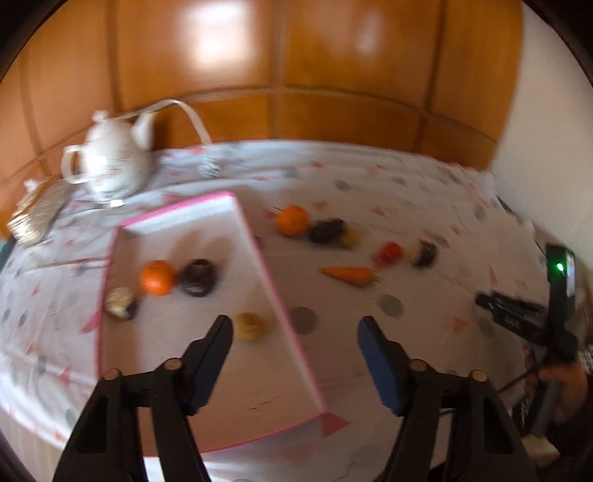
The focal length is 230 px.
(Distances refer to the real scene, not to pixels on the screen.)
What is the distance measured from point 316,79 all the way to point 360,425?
1.894ft

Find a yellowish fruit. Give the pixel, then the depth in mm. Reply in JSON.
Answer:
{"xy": [252, 326], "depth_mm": 186}

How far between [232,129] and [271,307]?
16.77 inches

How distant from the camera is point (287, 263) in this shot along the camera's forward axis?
0.270 m

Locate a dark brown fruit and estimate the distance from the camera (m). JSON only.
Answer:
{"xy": [198, 277], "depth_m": 0.216}

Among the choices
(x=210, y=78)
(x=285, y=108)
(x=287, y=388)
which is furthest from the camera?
(x=285, y=108)

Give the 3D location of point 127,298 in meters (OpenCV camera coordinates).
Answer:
(-0.176, 0.043, 0.191)

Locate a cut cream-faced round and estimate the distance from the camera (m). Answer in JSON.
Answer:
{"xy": [121, 302], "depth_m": 0.186}

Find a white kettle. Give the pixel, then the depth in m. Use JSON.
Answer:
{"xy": [111, 169], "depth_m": 0.299}

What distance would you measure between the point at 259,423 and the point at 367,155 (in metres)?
0.559

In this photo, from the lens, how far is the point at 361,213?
356 millimetres

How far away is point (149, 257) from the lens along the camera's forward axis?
259mm

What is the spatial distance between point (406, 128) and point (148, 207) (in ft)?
2.032

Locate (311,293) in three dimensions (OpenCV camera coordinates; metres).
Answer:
(0.018, 0.038, 0.243)

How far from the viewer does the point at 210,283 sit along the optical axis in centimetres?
22.0

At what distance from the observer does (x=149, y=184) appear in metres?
0.391

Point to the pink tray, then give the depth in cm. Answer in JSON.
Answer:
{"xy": [282, 312], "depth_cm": 18.9}

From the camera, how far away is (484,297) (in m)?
0.219

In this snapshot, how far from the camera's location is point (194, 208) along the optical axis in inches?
11.90

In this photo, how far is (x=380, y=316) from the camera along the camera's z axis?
0.228 metres

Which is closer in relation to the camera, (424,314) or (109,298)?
(109,298)

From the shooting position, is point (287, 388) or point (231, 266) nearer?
point (287, 388)
